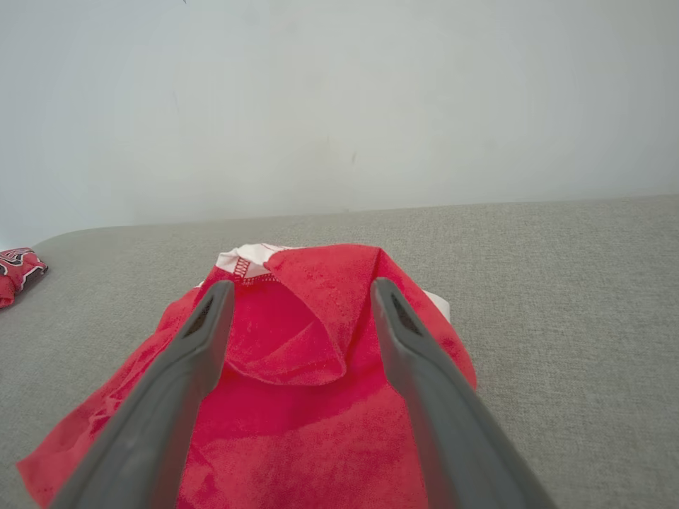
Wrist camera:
### What is the depth value of the spot at (231, 120), in m? No need to be exact.
The distance between the lens and the spot at (231, 120) is 0.53 m.

### When you look at this picture and think about how far things are from the camera, which would you say is nearer, the spot at (69, 341) or the spot at (117, 155)?
Weighing the spot at (69, 341) against the spot at (117, 155) for camera distance, the nearer is the spot at (69, 341).

### Estimate the distance between the camera and the spot at (414, 372). In m, please. No need to be exact.
Relative to the camera, the spot at (414, 372) sits at a depth of 0.08 m.

### What is the depth value of the spot at (527, 437), in m? No need to be exact.
The distance between the lens and the spot at (527, 437) is 0.16 m.

### What's the range from the camera to the spot at (347, 39), in m? No need to be exact.
The spot at (347, 39) is at a depth of 0.43 m.

